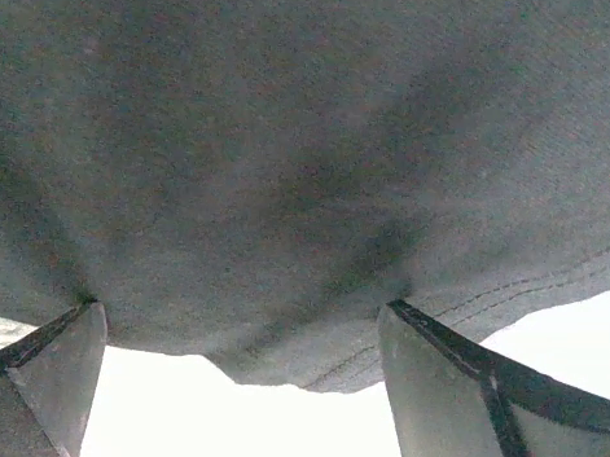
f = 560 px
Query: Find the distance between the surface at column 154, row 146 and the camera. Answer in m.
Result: 0.092m
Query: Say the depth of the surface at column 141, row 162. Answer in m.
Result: 0.095m
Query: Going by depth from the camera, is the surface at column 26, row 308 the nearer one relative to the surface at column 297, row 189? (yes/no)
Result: No
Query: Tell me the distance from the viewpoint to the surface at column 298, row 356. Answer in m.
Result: 0.167m
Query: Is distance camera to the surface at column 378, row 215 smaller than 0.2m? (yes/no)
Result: Yes
